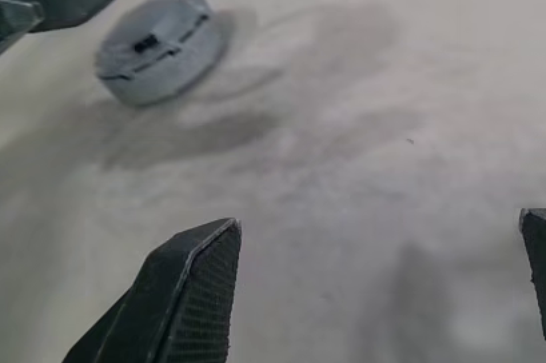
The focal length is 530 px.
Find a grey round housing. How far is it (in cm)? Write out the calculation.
Location: (168, 40)
Edge pixels: (105, 85), (213, 13)
Size in the image = √((213 - 105)² + (85 - 13)²) = 130 px
Physical size ≈ 7.1 cm
Distance from the camera = focal length · physical size / size in the image = 530 · 7.1 / 130 = 28.9 cm
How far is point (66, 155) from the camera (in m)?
0.31
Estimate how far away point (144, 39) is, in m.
0.28
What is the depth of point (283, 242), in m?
0.20
